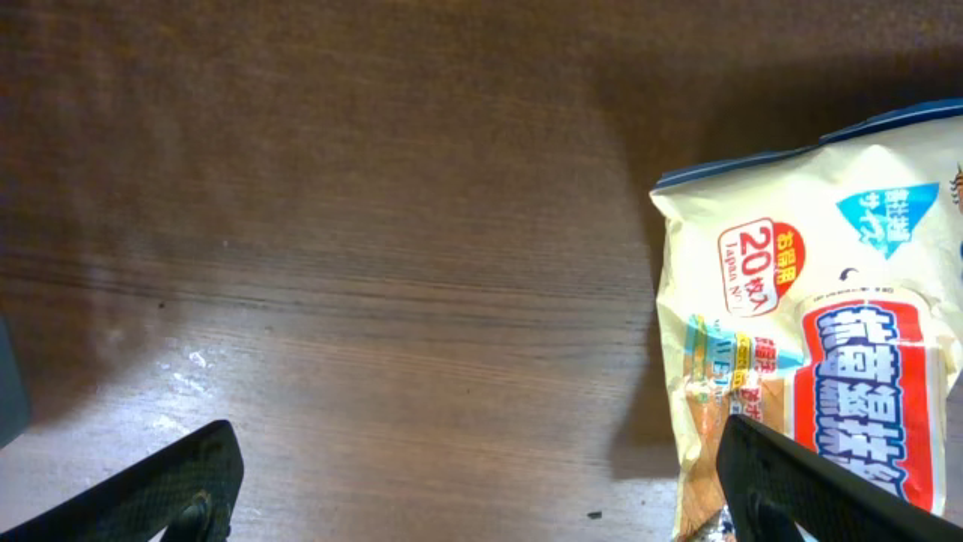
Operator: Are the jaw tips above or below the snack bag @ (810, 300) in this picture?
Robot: Below.
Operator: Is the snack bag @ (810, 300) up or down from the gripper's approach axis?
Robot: Down.
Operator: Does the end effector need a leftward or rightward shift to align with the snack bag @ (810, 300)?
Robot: Right.
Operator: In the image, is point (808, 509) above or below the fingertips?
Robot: Below.
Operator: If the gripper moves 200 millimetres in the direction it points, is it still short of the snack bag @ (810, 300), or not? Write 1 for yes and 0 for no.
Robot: 0
